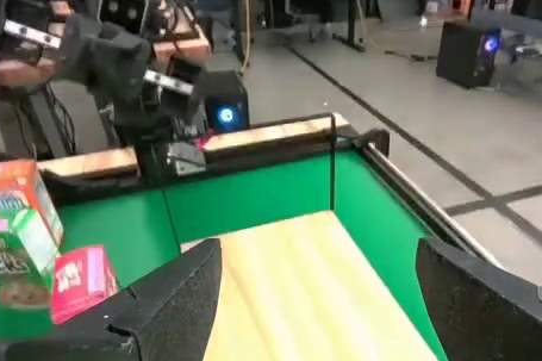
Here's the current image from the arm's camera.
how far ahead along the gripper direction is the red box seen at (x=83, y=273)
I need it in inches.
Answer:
7.2 inches
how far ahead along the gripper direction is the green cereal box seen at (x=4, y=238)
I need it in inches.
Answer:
10.0 inches
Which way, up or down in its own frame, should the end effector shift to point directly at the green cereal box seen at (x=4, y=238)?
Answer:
down
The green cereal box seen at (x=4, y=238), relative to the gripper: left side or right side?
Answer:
left
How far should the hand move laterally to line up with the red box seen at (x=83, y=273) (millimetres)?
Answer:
left 183 millimetres
